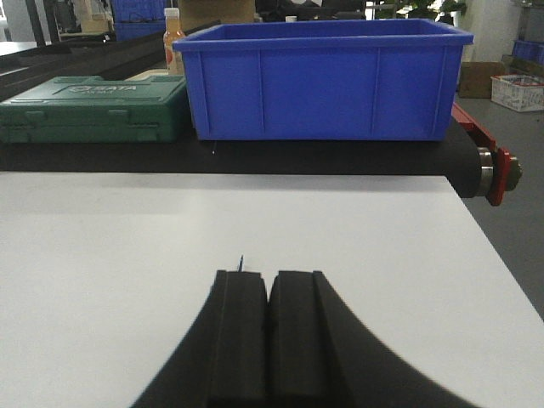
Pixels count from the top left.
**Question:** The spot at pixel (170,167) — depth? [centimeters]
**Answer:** Around 75.2 cm.

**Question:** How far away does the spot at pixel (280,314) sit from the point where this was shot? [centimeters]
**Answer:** I'd estimate 9.5 cm.

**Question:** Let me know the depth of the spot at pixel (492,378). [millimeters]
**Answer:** I'd estimate 342 mm.

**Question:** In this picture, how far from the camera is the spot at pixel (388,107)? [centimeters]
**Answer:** Looks like 70.3 cm.

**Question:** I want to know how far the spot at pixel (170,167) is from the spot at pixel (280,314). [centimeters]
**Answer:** Close to 68.6 cm.

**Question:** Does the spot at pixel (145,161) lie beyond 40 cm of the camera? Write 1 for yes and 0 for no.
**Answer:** 1

